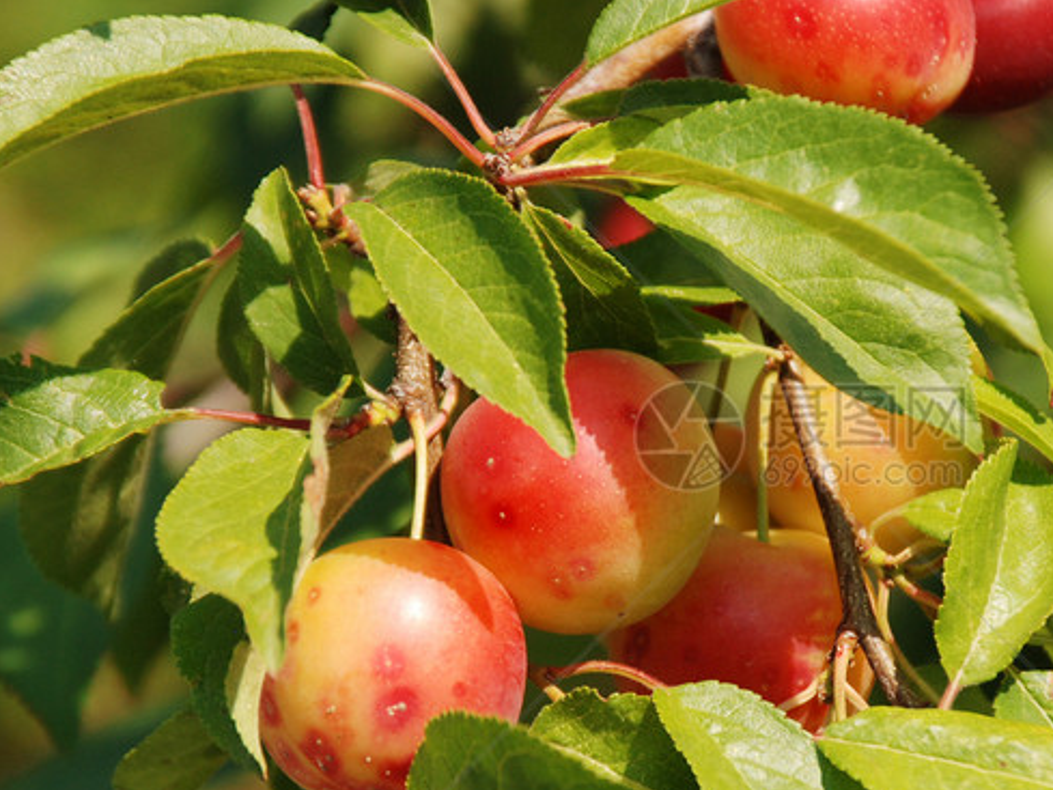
The length of the cluster of plums located at [584, 569] is about 9.8 cm.
The cluster of plums located at [584, 569] is at a depth of 30.9 cm.
